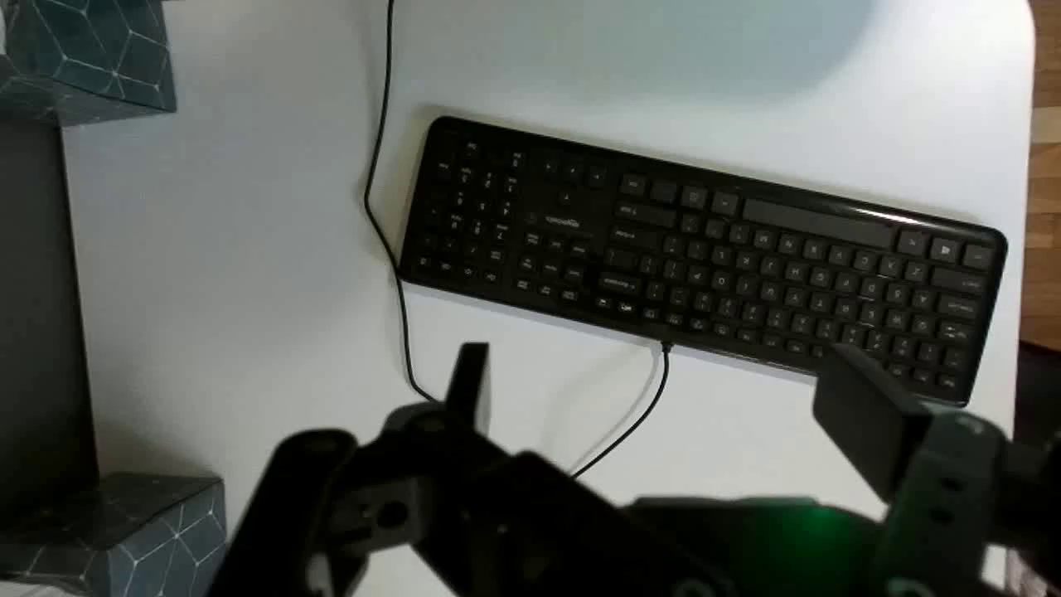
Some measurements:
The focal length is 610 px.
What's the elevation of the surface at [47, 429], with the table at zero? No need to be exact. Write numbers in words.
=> four centimetres
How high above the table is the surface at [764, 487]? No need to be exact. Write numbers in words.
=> zero centimetres
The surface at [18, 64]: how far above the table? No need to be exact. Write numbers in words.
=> fifteen centimetres
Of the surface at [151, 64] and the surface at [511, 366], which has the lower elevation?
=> the surface at [511, 366]
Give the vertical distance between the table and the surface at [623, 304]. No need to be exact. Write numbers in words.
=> two centimetres
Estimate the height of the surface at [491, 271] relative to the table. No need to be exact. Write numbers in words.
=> two centimetres
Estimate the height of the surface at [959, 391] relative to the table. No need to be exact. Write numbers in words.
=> two centimetres
